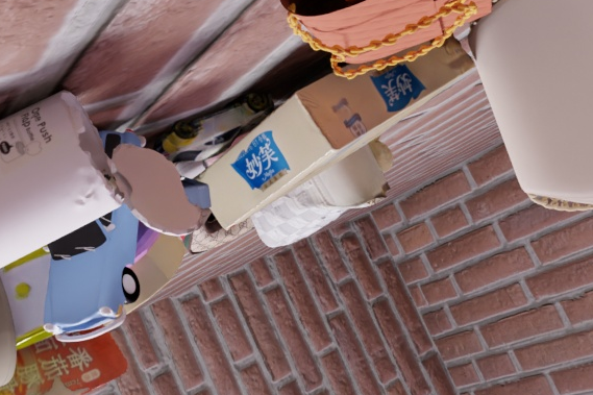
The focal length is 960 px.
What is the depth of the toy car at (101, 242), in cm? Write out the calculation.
Edges: (104, 131), (86, 339)
Actual size ≈ 13.7 cm
Apparent size = sqrt((104 - 86)^2 + (339 - 131)^2) = 209 px
Depth = focal length * actual size / apparent size = 960 * 13.7 / 209 = 62.9 cm
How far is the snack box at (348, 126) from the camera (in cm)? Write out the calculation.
Edges: (210, 195), (457, 41)
Actual size ≈ 24.1 cm
Apparent size = sqrt((457 - 210)^2 + (195 - 41)^2) = 291 px
Depth = focal length * actual size / apparent size = 960 * 24.1 / 291 = 79.5 cm
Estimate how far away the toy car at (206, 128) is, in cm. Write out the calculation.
Edges: (154, 148), (273, 102)
Actual size ≈ 10.3 cm
Apparent size = sqrt((273 - 154)^2 + (148 - 102)^2) = 128 px
Depth = focal length * actual size / apparent size = 960 * 10.3 / 128 = 77.2 cm
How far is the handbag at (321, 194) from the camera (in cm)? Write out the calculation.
Edges: (258, 236), (392, 158)
Actual size ≈ 16.6 cm
Apparent size = sqrt((392 - 258)^2 + (236 - 158)^2) = 155 px
Depth = focal length * actual size / apparent size = 960 * 16.6 / 155 = 102.8 cm
